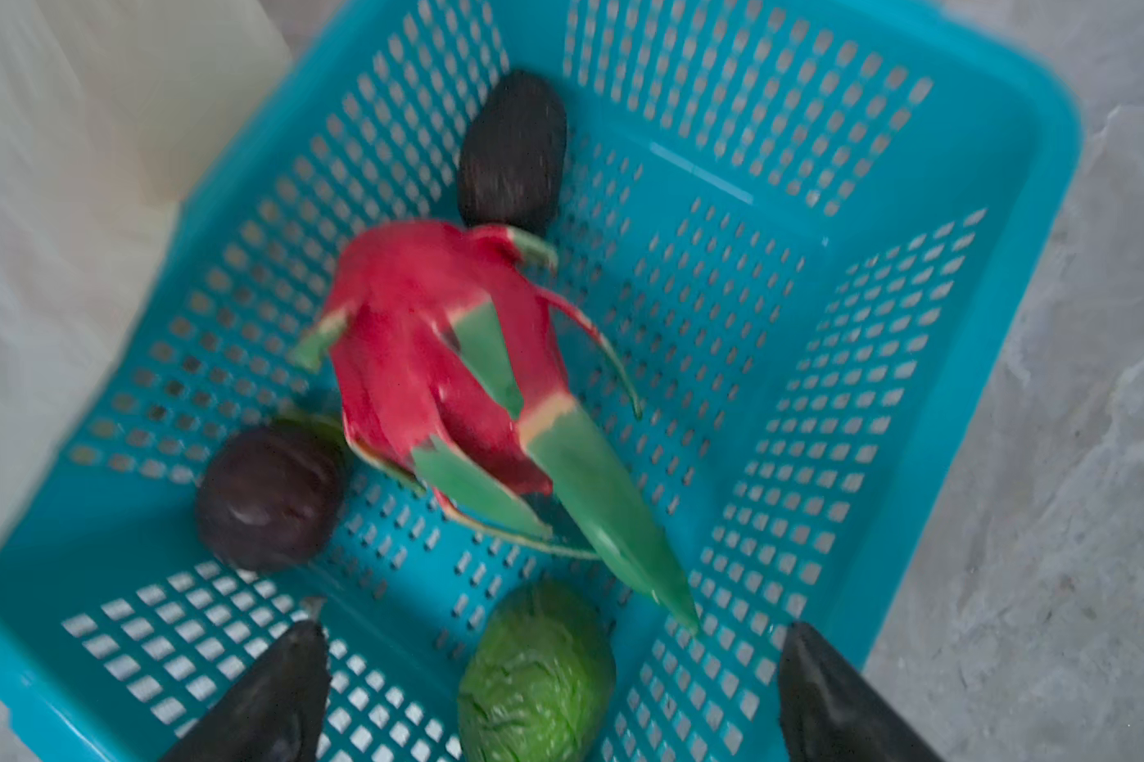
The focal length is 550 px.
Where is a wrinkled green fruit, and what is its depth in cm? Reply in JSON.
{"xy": [536, 677], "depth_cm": 20.4}
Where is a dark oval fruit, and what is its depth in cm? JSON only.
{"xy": [514, 148], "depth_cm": 25.3}
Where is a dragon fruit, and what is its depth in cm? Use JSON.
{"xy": [445, 353], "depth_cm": 18.9}
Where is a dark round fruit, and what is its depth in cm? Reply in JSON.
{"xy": [270, 497], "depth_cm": 22.2}
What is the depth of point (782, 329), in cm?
27.4
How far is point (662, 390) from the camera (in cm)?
27.2
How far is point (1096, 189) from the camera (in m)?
0.287
